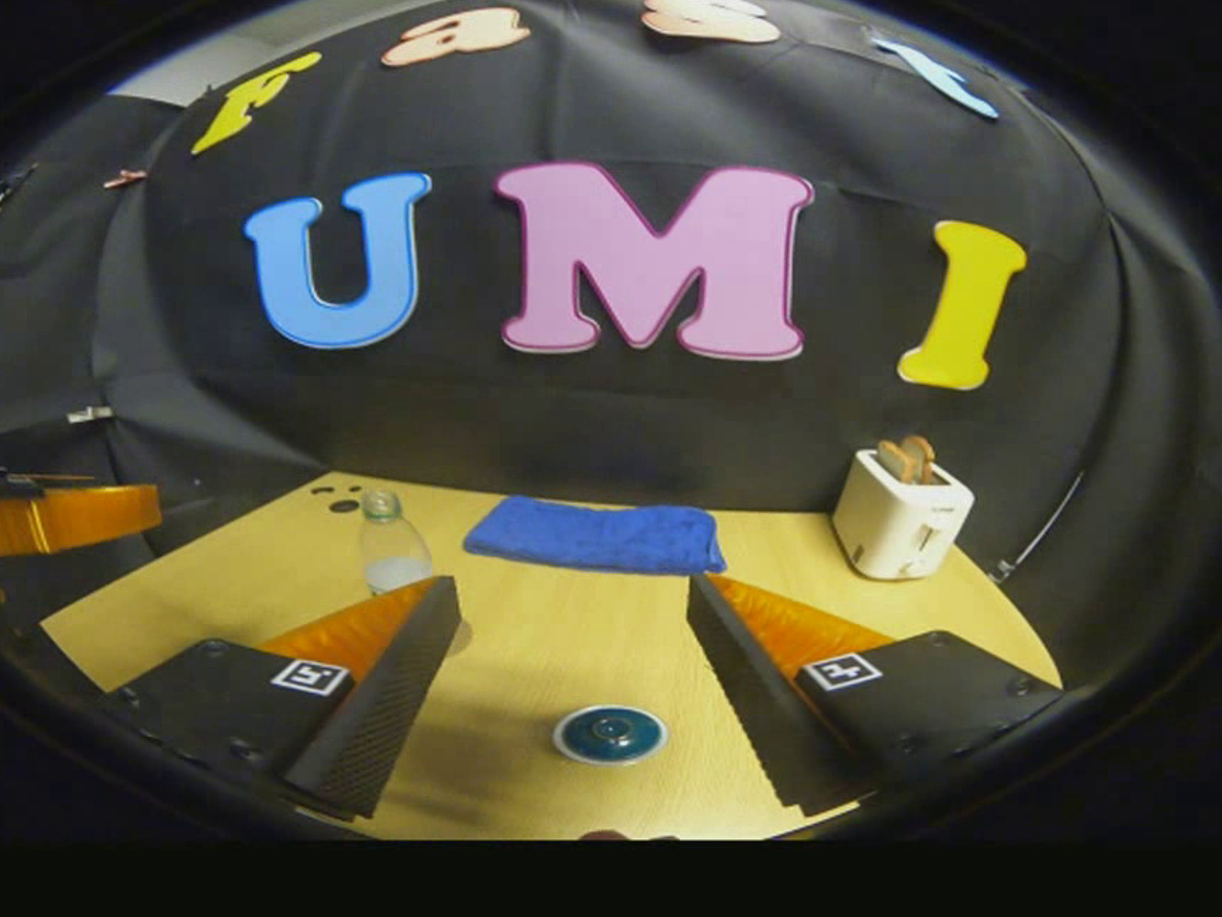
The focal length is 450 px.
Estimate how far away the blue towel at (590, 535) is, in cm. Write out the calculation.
True size: about 36.0 cm
Endpoints: (474, 528), (717, 543)
Size in pixels = sqrt((717 - 474)^2 + (543 - 528)^2) = 243 px
Distance = focal length * true size / size in pixels = 450 * 36.0 / 243 = 66.7 cm
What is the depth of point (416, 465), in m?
0.76
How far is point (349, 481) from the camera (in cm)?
81.9
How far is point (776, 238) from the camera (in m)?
0.49
